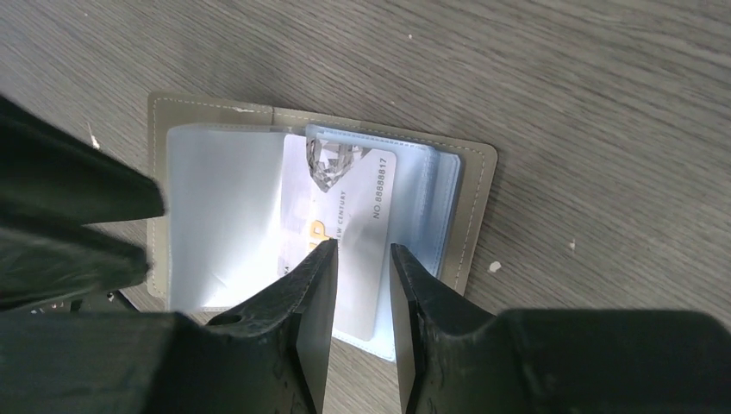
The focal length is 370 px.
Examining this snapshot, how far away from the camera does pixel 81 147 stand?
0.379 ft

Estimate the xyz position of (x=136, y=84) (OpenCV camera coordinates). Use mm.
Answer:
(-142, -76, 228)

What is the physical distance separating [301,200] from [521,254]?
0.313 ft

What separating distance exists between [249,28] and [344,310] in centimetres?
14.2

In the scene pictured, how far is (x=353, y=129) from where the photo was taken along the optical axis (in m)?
0.164

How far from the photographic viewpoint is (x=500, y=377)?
0.037 m

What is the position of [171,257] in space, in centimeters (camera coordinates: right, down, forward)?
(-8.2, 2.1, 15.5)

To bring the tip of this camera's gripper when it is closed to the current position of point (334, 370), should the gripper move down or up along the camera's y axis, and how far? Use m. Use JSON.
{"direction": "down", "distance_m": 0.070}

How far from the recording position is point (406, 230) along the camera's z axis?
15.0 cm

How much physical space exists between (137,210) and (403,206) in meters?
0.097

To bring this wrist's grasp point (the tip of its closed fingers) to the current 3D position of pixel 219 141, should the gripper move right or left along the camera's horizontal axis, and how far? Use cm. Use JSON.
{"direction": "left", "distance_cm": 5.7}

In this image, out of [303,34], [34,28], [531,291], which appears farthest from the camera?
[34,28]

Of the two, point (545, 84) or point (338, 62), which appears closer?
point (545, 84)

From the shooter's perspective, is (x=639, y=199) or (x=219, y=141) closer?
(x=639, y=199)

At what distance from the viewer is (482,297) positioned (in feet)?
0.501

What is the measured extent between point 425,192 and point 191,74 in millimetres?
149

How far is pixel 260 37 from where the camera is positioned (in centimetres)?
17.8

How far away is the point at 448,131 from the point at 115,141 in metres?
0.227

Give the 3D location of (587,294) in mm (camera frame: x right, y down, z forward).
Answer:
(80, 31, 134)

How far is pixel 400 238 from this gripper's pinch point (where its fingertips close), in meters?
0.017

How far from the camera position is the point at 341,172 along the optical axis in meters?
0.157

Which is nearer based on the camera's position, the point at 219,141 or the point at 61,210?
the point at 61,210

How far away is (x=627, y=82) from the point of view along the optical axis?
11.7 cm

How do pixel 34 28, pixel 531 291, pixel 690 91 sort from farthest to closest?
pixel 34 28, pixel 531 291, pixel 690 91

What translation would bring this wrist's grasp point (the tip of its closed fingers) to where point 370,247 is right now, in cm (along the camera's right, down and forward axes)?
(0.4, 0.0, 0.8)

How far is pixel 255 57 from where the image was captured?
0.596 feet

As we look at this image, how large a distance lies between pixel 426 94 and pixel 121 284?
0.123m
